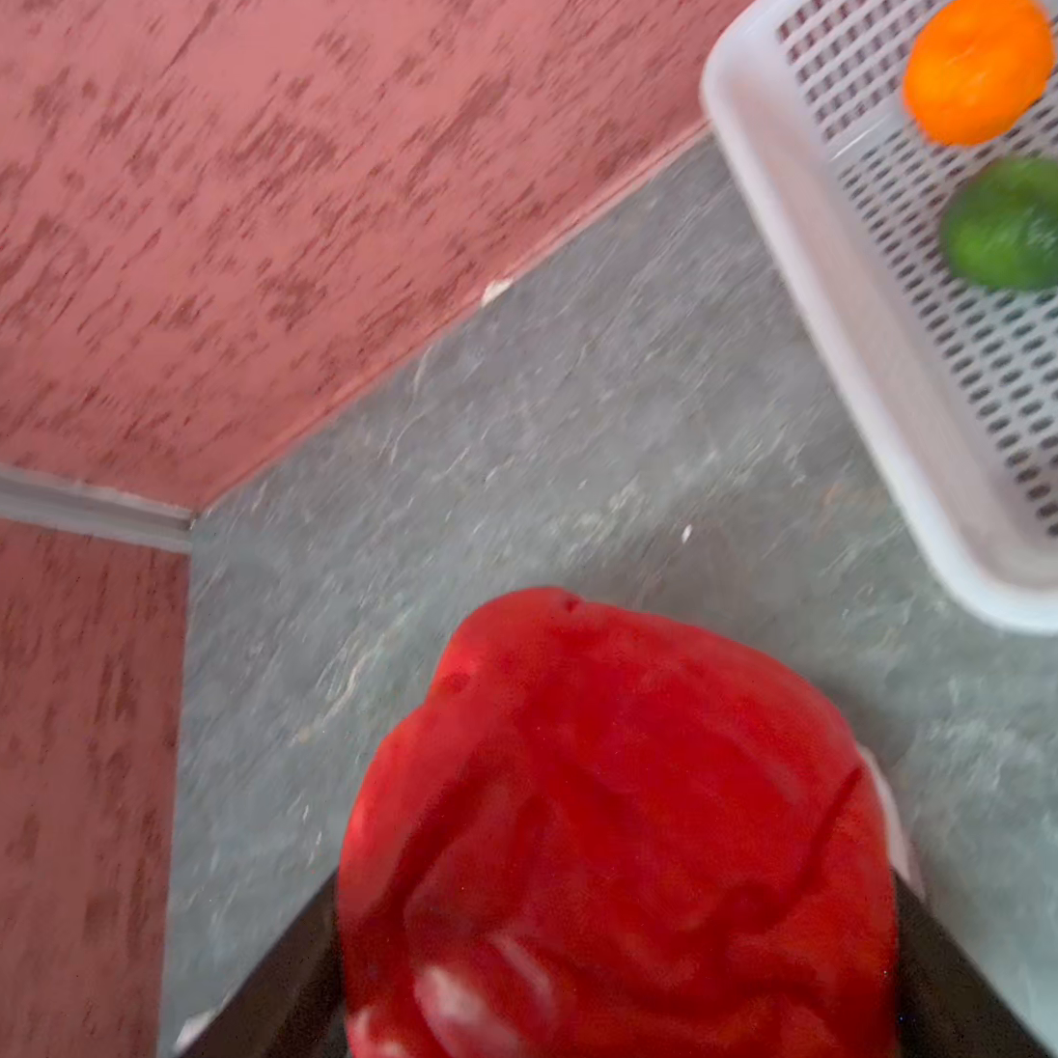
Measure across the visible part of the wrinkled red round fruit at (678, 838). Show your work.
True size ≈ 6.1 cm
Opposite edges: (346, 838), (884, 838)
Size in the image = 884 - 346 = 538 px
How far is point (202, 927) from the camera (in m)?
0.628
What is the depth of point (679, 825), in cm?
6.8
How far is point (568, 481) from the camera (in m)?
0.504
